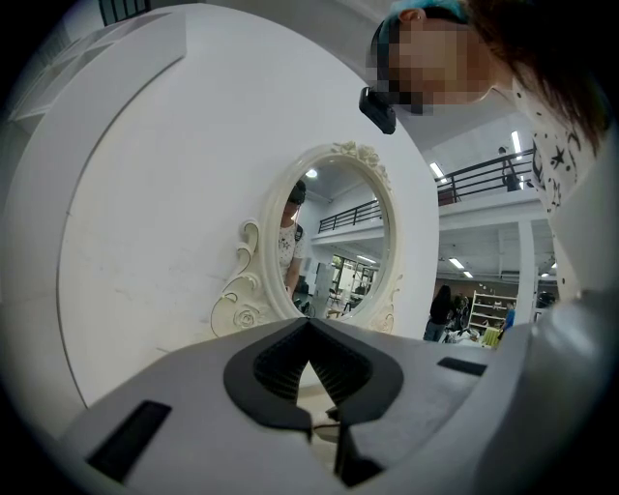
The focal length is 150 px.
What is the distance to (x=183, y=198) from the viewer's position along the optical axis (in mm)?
300

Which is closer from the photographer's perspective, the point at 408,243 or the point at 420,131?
the point at 408,243

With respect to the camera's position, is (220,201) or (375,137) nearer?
(220,201)

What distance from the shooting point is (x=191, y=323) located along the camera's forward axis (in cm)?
29.6

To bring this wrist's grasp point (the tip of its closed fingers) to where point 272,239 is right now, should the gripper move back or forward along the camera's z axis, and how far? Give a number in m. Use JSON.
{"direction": "forward", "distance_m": 0.231}

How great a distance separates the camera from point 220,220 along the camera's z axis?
33.8cm

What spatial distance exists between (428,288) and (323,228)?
0.86 metres

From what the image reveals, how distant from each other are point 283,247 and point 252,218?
111mm

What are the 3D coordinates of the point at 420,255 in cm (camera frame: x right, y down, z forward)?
(61.2, 4.4, 69.5)

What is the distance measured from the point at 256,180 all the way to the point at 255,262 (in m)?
0.22

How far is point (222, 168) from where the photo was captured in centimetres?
33.6

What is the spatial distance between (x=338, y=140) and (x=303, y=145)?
0.16 metres

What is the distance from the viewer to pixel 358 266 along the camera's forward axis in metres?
0.52

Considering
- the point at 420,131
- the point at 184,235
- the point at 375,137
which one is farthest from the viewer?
the point at 420,131

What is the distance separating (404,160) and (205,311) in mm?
1148

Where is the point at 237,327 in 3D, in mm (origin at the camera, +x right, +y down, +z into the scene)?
(-171, 189, 302)

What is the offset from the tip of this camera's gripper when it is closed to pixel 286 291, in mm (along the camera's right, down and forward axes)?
(-65, 58, 250)

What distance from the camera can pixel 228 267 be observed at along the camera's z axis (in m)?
0.34

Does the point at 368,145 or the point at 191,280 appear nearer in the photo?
the point at 191,280

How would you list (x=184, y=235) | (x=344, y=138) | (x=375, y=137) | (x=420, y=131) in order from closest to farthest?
(x=184, y=235) < (x=344, y=138) < (x=375, y=137) < (x=420, y=131)

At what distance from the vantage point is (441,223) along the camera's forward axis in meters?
2.37

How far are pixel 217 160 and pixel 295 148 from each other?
0.23 meters

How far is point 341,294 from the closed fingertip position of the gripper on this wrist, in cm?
40.3

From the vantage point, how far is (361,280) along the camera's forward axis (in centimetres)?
52.5

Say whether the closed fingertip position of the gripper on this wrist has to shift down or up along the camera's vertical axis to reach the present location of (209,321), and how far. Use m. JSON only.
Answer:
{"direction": "down", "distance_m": 0.120}

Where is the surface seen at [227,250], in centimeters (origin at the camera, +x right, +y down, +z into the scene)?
(-20.8, 0.8, 34.5)

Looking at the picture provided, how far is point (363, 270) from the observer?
1.737 feet
